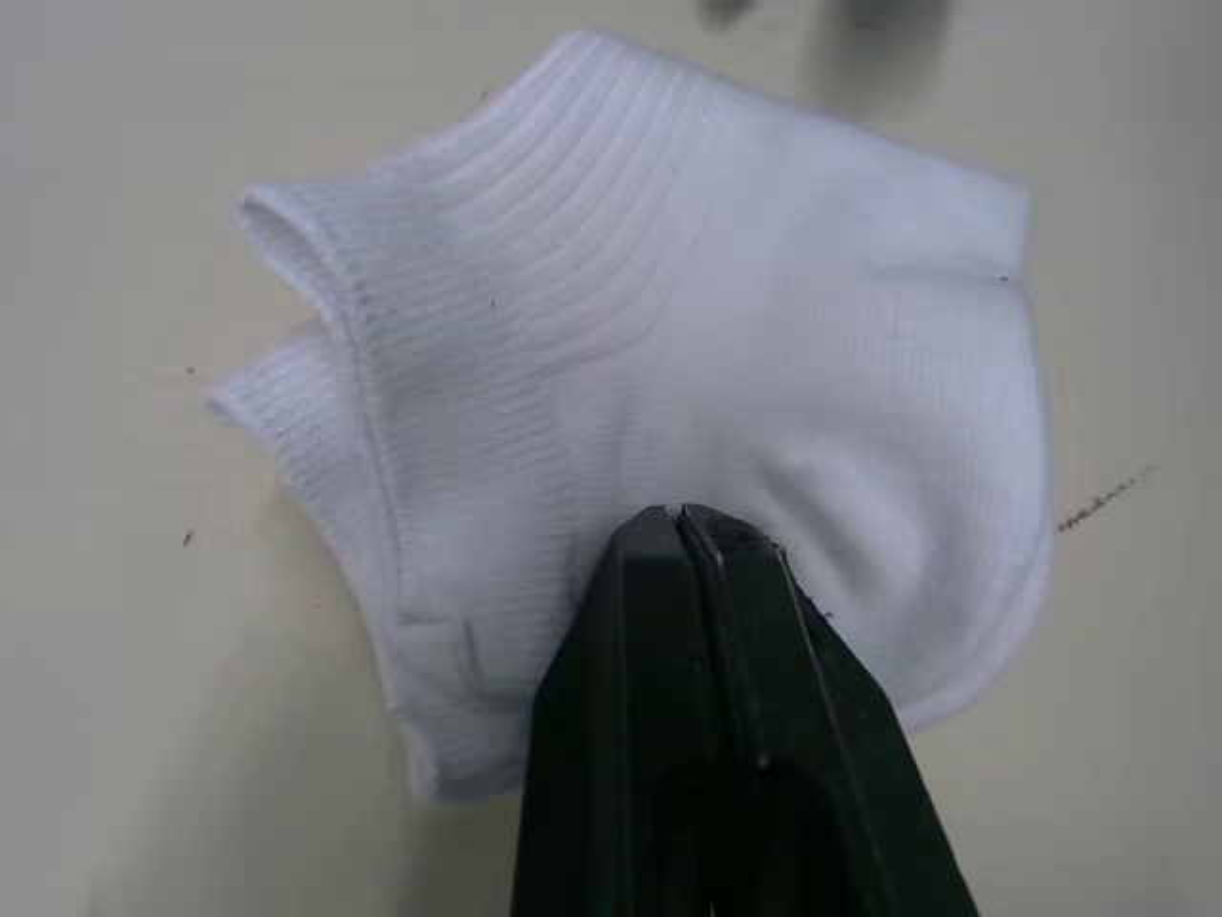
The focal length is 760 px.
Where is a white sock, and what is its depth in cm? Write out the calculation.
Position in the image: (652, 285)
Endpoints: (274, 452), (1031, 336)
Size in pixels = sqrt((1031 - 274)^2 + (452 - 336)^2) = 766 px
Actual size ≈ 9.6 cm
Depth = focal length * actual size / size in pixels = 760 * 9.6 / 766 = 9.5 cm
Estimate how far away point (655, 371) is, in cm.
9.9
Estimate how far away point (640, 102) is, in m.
0.11
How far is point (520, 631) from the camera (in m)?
0.08
